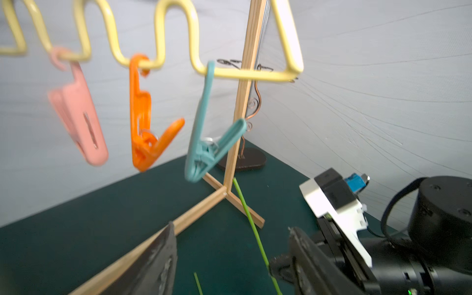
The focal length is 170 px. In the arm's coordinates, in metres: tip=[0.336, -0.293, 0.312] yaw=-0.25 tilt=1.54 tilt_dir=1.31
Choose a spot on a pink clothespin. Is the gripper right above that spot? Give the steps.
Pink clothespin: at (71, 98)
Going straight down, the gripper lands: below the image
Gap right in the image ≈ -0.113 m
Gap up in the image ≈ 0.047 m
Image right, in the arm's axes = (cos(yaw), sin(yaw)) = (cos(-0.25), sin(-0.25)) = (0.969, -0.247)
Image up, in the arm's axes = (-sin(yaw), cos(yaw)) = (0.247, 0.969)
Move = gap right × image right + gap up × image up = -0.113 × (0.969, -0.247) + 0.047 × (0.247, 0.969) = (-0.098, 0.073) m
New position = tip + move = (0.336, -0.293) + (-0.098, 0.073) = (0.238, -0.220) m
Distance to move = √((-0.098)² + 0.073²) = 0.122 m
Lined up (within 0.02 m)? 0.122 ≥ 0.02, so no
